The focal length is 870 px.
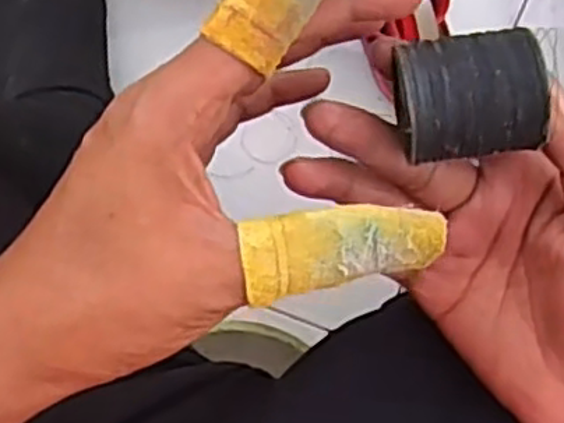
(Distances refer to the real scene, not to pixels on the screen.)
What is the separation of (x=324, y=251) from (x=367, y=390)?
140 mm

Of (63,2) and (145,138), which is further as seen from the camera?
(63,2)

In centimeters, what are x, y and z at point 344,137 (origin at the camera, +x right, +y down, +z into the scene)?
(2.3, -2.7, 31.0)

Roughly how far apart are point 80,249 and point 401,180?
12.1cm

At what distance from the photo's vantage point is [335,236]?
28.7cm

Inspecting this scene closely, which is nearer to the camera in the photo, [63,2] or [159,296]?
[159,296]

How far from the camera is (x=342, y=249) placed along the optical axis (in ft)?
0.947

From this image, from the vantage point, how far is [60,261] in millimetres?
280

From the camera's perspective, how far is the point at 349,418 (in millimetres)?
397

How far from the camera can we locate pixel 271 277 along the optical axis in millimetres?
286

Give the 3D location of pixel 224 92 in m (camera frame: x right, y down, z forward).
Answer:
(-0.018, -0.038, 0.278)

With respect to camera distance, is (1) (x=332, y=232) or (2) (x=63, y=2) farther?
(2) (x=63, y=2)

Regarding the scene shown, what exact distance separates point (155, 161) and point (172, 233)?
2.4 cm

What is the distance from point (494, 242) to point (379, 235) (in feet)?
0.275

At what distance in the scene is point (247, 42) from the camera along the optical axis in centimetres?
27.2

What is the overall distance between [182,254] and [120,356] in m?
0.038

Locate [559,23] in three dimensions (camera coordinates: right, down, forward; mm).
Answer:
(233, -158, 698)

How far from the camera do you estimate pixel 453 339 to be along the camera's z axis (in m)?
0.373

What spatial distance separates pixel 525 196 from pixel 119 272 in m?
0.162

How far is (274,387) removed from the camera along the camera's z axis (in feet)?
1.411

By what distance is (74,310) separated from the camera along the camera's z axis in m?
0.280
